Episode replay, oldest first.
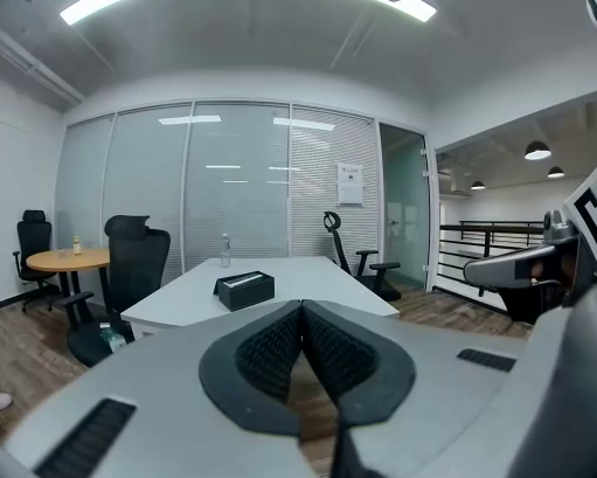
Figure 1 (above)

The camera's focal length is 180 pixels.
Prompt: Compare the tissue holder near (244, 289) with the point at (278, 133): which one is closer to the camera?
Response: the tissue holder near (244, 289)

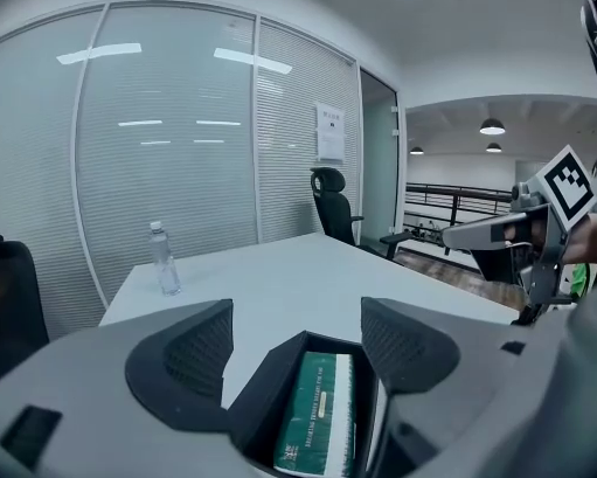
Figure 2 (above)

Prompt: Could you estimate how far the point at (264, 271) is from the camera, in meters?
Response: 0.65 m

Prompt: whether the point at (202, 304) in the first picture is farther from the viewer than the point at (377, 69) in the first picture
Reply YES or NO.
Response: NO

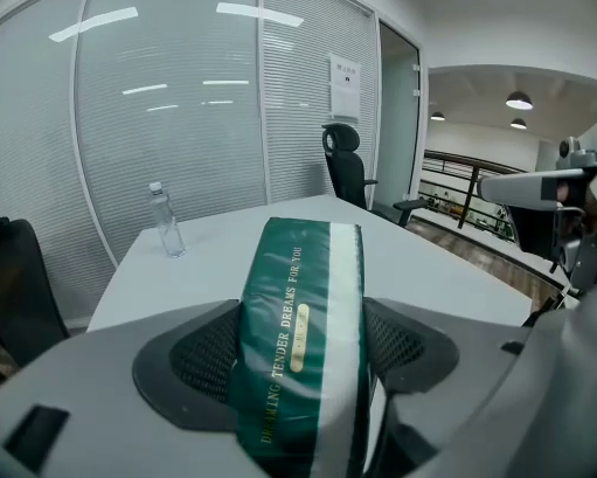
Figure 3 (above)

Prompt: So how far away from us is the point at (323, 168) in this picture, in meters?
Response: 1.27 m

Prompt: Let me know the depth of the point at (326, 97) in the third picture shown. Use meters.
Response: 1.01 m

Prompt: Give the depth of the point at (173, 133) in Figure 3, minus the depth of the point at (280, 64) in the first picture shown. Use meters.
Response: -0.83 m

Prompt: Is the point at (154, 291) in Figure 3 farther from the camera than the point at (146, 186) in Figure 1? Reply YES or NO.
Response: NO

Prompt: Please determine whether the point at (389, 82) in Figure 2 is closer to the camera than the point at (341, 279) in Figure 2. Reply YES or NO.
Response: NO

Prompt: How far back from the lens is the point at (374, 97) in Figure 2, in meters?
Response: 1.77 m

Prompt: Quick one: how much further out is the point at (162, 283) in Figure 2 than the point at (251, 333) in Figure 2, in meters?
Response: 0.08 m

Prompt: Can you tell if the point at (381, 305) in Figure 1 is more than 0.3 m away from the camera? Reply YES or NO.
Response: YES

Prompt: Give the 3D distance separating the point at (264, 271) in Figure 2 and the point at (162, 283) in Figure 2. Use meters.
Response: 0.34 m

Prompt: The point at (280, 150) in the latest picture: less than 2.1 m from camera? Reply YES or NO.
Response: YES

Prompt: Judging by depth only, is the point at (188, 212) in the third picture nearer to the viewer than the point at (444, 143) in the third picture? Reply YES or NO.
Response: YES

